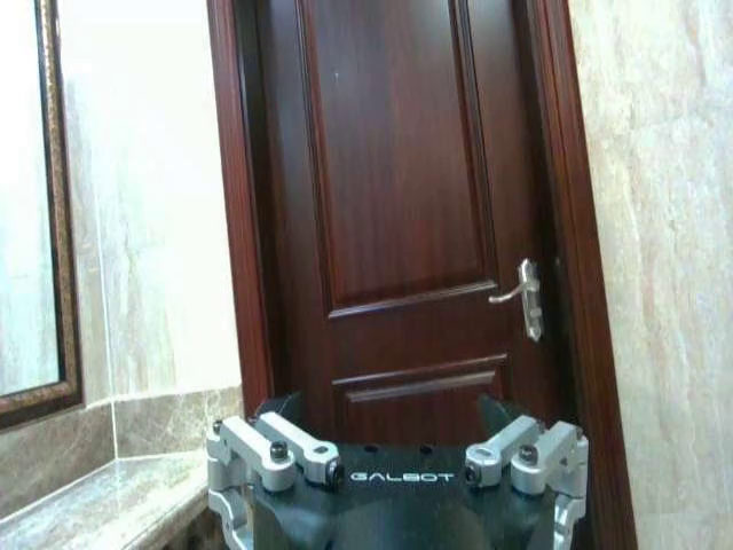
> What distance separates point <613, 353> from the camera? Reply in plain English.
It's roughly 765 millimetres from the lens.
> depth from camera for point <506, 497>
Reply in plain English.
About 120 millimetres from the camera.
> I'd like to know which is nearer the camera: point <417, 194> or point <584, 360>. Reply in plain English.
I'd say point <584, 360>.
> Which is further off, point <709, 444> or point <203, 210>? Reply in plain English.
Point <203, 210>, I'd say.
